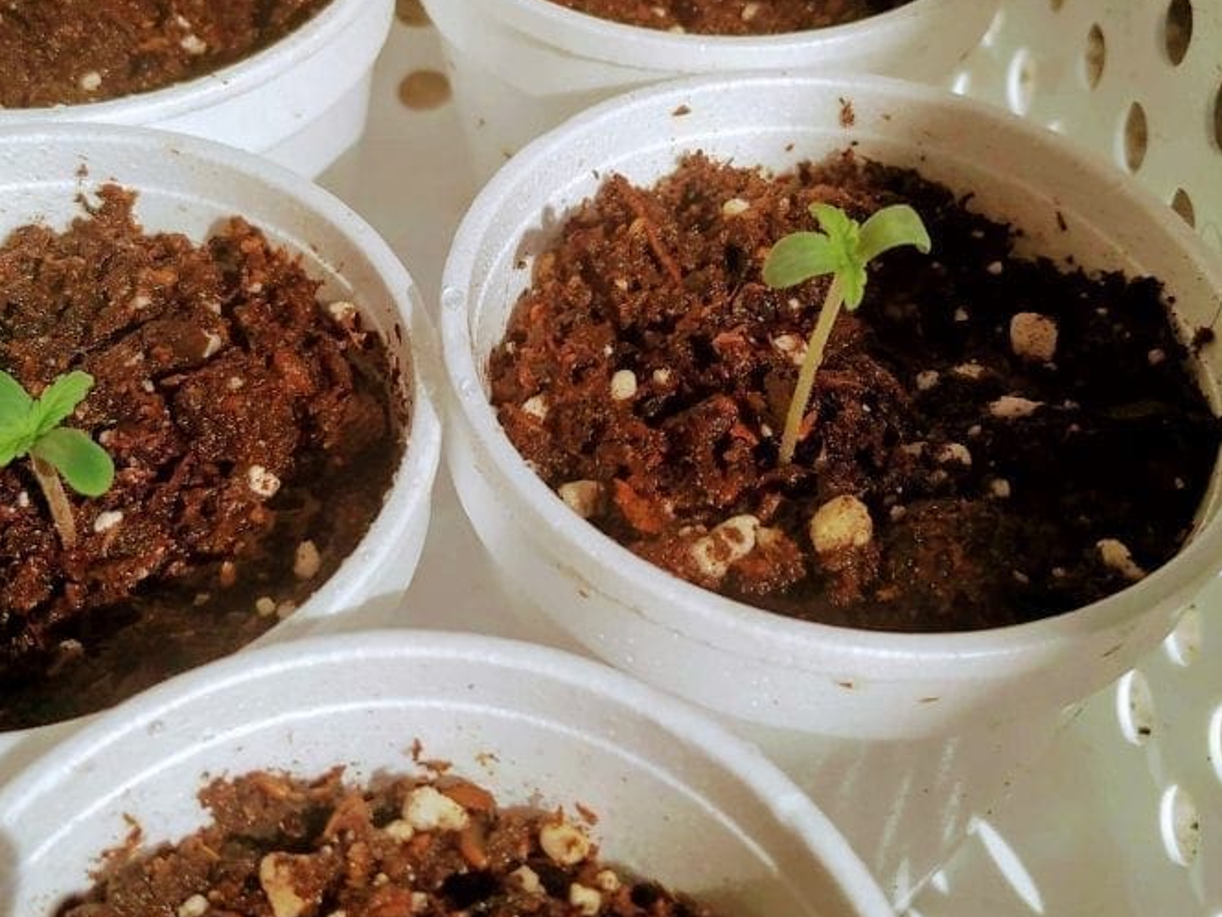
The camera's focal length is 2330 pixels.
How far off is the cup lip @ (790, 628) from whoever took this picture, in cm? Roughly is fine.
Approx. 21 cm

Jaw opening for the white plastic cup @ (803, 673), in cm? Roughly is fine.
Approx. 7 cm

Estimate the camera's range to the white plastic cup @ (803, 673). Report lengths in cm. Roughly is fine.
Approx. 21 cm

